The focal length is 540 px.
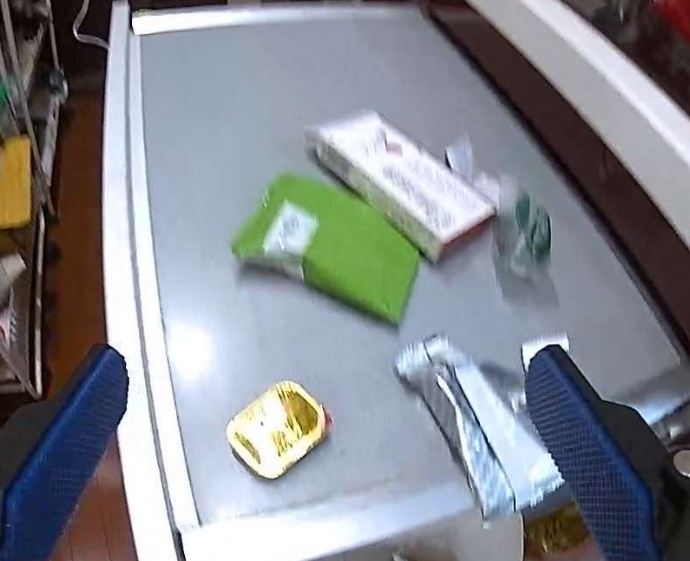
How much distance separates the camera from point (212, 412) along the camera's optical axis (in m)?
0.282

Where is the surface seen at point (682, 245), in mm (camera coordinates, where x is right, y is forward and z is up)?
(236, 320, 18)

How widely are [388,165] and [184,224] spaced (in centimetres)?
15.3

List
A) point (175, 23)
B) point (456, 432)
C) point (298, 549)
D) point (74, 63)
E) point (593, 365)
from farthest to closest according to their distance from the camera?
point (74, 63), point (175, 23), point (593, 365), point (456, 432), point (298, 549)

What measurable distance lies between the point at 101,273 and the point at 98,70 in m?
0.696

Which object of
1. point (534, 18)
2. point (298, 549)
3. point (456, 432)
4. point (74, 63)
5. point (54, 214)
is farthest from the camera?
point (74, 63)

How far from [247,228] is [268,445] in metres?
0.142

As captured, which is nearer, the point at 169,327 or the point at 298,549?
the point at 298,549

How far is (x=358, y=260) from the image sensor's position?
339 millimetres

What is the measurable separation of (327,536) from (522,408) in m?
0.133

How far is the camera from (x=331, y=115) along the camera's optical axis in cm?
45.4

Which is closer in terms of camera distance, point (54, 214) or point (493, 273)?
point (493, 273)

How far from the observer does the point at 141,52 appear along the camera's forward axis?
1.567 ft

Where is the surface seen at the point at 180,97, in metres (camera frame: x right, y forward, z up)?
(-0.147, 0.441, 0.161)

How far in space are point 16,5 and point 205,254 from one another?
109.0 cm

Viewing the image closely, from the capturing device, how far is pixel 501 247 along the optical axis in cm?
36.3

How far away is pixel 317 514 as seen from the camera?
256 millimetres

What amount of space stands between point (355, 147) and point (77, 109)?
4.528 feet

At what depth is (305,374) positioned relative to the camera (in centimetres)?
30.5

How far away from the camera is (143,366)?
27.2 centimetres

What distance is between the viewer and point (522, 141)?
1.551ft

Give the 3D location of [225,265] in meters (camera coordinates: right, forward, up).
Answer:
(-0.078, 0.342, 0.009)

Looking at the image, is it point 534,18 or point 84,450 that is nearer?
point 84,450
